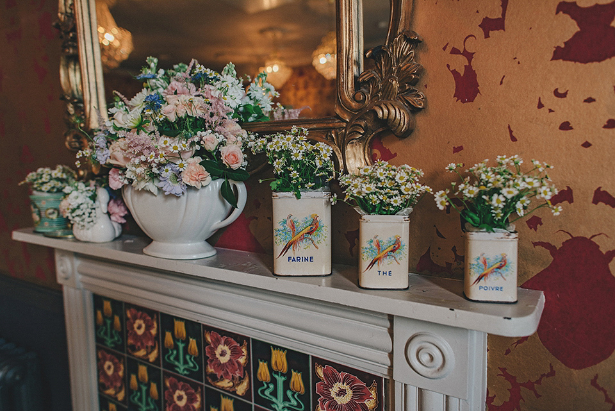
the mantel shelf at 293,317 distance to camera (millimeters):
859
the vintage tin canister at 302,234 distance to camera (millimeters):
786
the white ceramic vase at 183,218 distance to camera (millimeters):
915
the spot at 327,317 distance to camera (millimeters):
820
